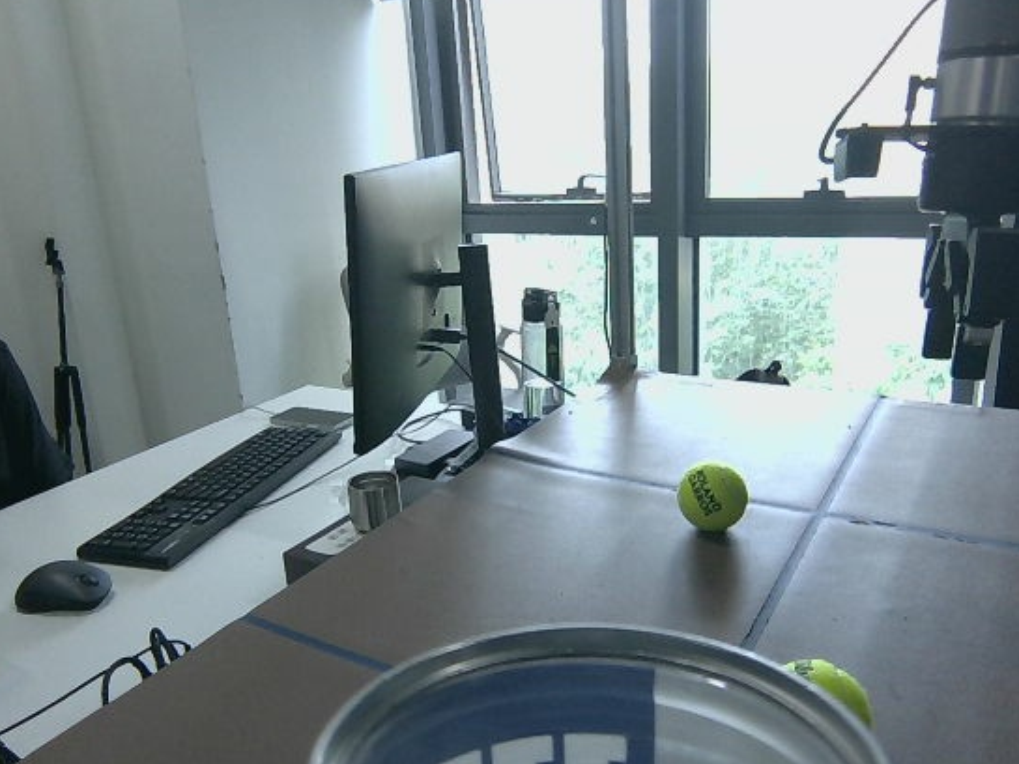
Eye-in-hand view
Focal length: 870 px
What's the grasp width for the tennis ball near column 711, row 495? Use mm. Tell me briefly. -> 65 millimeters wide.
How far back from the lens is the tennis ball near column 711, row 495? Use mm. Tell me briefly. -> 841 millimeters or so.
